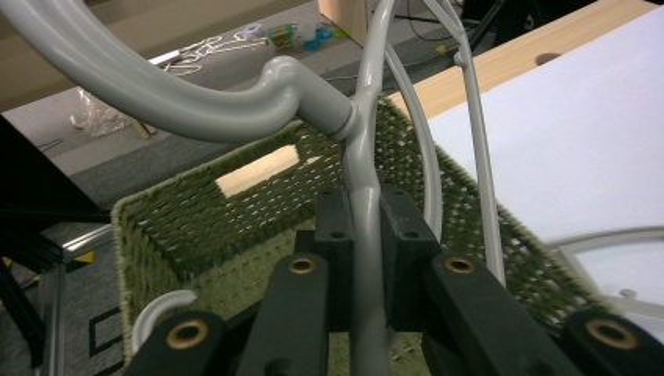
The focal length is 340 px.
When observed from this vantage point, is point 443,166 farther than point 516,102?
No

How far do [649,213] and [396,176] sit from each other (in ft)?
0.823

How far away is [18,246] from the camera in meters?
1.108

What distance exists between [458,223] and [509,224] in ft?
0.201

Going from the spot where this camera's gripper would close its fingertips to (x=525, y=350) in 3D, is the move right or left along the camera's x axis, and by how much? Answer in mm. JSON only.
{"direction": "right", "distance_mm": 20}

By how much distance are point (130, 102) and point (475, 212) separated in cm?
24.2

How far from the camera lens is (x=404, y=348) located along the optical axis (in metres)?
0.287

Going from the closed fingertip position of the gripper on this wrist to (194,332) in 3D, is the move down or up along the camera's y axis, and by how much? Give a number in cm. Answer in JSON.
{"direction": "down", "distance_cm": 1.9}

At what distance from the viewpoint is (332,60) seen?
1866 mm

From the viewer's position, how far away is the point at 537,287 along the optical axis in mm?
223

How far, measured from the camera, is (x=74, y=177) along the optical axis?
1.569m

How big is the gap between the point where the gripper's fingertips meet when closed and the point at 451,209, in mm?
193

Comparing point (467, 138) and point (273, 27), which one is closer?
point (467, 138)

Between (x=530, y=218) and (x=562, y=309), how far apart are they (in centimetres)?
15.8

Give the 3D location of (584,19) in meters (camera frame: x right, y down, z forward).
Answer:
(0.435, -0.290, 0.579)

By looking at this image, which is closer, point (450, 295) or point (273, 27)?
point (450, 295)

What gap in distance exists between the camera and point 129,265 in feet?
0.818

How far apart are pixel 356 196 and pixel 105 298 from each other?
4.427 ft

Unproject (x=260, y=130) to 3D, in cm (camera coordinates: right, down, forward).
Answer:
(-1.6, -1.3, 7.6)

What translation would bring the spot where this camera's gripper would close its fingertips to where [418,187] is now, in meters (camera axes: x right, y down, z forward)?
(0.074, -0.008, 0.213)

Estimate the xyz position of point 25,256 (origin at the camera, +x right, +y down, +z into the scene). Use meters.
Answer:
(-1.034, 0.229, 1.139)

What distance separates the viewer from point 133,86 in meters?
0.062

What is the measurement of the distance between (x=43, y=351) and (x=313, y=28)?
194.3 centimetres

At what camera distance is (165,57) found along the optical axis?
206.1cm

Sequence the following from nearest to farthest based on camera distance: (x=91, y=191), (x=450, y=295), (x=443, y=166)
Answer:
(x=450, y=295) < (x=443, y=166) < (x=91, y=191)

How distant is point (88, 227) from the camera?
130.6 centimetres

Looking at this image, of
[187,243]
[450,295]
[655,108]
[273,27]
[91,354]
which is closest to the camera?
[450,295]
